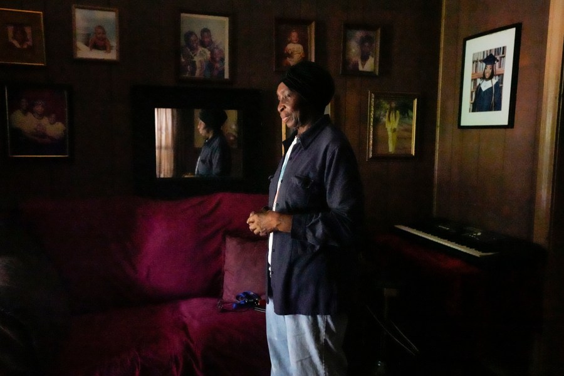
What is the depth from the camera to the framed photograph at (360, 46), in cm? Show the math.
Edges: (360, 25), (360, 75)
Real size across the view ≈ 30.7 cm
Size in pixels = 75 − 25 = 50 px
Focal length ≈ 450 px
Distance from the camera = focal length × real size / size in pixels = 450 × 30.7 / 50 = 276.3 cm
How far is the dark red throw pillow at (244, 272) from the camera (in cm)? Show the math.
Edges: (235, 237), (232, 301)
Real size across the view ≈ 31.9 cm
Size in pixels = √((235 − 232)² + (301 − 237)²) = 64 px
Distance from the camera = focal length × real size / size in pixels = 450 × 31.9 / 64 = 224.3 cm
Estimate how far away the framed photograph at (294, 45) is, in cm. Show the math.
Edges: (280, 18), (280, 72)
Real size across the view ≈ 31.7 cm
Size in pixels = 72 − 18 = 54 px
Distance from the camera = focal length × real size / size in pixels = 450 × 31.7 / 54 = 264.2 cm
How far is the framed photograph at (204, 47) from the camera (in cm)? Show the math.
Edges: (204, 14), (204, 80)
Real size across the view ≈ 36.3 cm
Size in pixels = 80 − 14 = 66 px
Distance from the camera = focal length × real size / size in pixels = 450 × 36.3 / 66 = 247.5 cm
